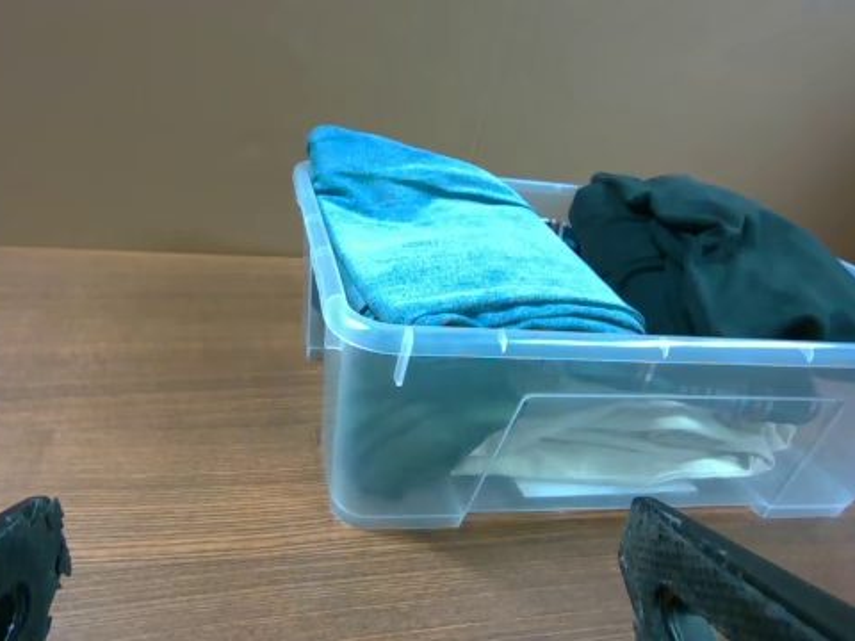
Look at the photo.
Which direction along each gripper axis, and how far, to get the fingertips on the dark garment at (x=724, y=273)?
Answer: 22.6 cm to the right, 5.3 cm down, 25.1 cm forward.
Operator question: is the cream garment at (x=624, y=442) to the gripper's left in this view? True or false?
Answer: False.
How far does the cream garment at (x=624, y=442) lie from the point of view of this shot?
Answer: Approximately 31.3 cm.
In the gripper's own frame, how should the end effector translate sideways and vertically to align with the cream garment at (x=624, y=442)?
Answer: 15.1 cm to the right, 12.4 cm down.
